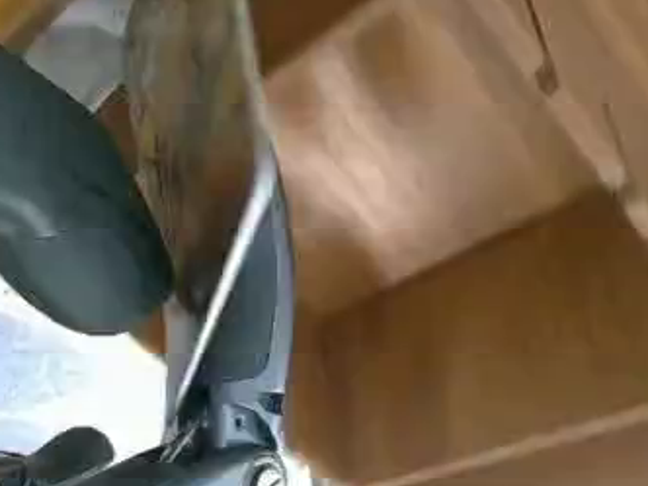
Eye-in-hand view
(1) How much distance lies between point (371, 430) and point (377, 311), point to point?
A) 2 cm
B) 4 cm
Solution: B
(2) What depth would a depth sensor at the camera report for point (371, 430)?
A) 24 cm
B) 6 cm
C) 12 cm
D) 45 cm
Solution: A
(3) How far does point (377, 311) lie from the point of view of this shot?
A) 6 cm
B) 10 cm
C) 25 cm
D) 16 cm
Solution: C
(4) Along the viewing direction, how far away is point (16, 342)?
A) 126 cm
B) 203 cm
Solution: B
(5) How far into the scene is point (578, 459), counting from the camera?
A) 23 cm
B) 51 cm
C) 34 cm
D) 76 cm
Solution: A
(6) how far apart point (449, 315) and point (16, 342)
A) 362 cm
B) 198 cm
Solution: B
